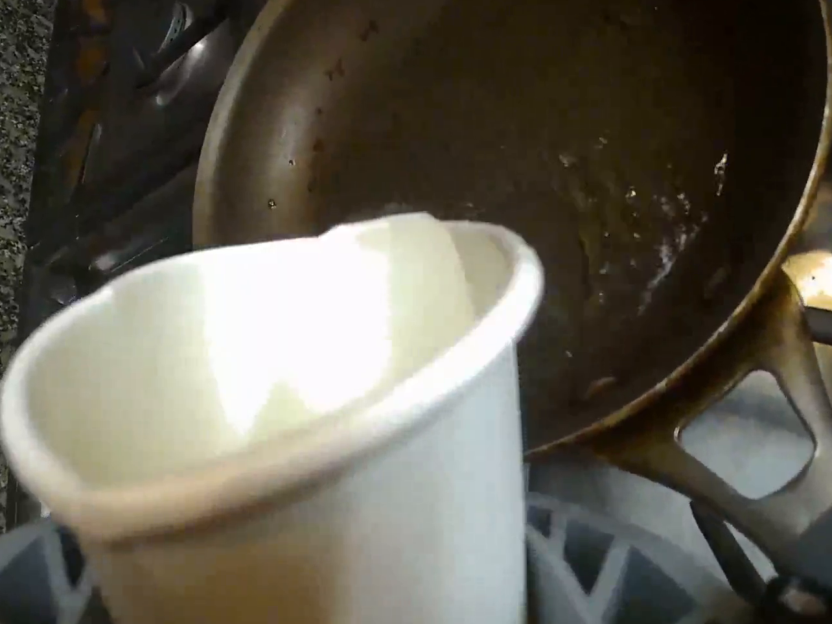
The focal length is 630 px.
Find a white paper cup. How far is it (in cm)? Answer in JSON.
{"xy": [314, 589], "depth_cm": 6.4}
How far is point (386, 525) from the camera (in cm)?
6.4
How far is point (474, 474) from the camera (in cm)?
7.0
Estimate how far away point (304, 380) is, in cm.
11.4
